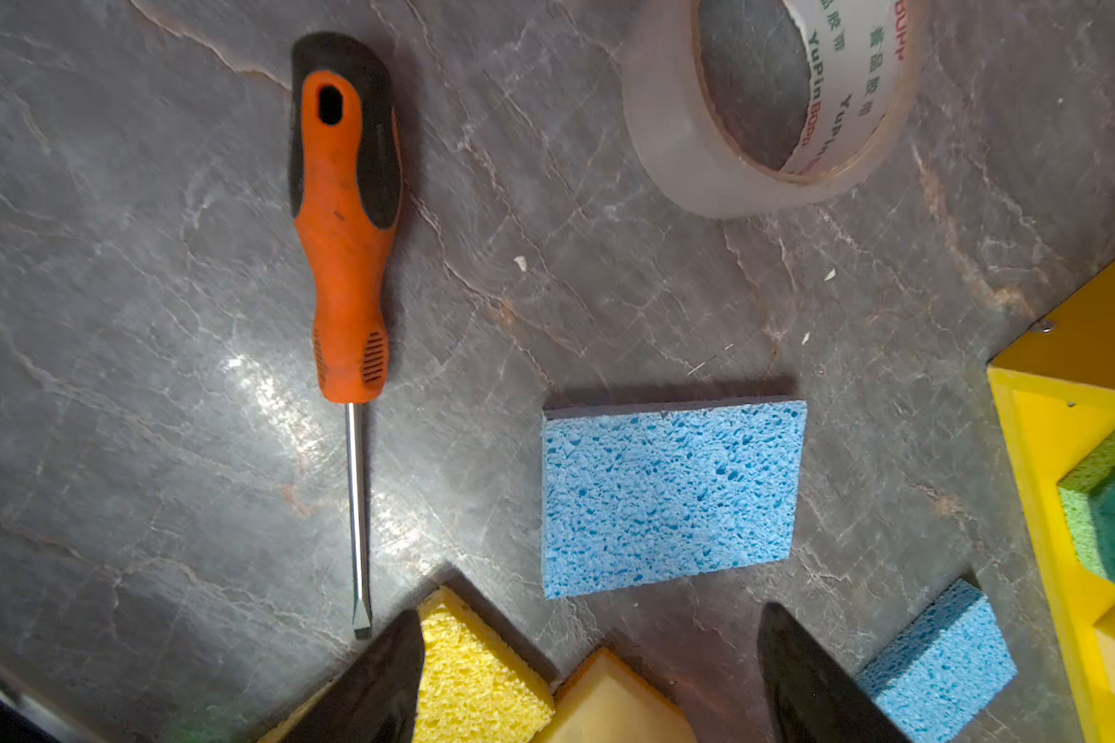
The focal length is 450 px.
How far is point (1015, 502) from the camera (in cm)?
27.6
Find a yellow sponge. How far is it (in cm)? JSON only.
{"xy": [487, 706], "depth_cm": 19.1}
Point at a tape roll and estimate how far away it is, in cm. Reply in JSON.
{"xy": [859, 19], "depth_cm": 15.9}
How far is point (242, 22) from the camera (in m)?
0.138
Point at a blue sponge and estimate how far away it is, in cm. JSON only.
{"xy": [669, 484], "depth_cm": 19.4}
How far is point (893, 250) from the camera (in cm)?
21.6
